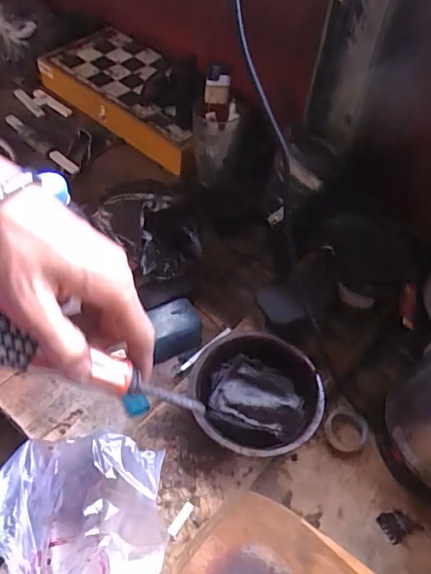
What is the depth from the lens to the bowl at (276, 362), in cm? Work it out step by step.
Edge pixels: (189, 394), (324, 394)
Real size parallel to the image plane ≈ 14.9 cm
Apparent size = 324 − 189 = 135 px
Focal length ≈ 500 px
Distance = focal length × real size / apparent size = 500 × 14.9 / 135 = 55.2 cm
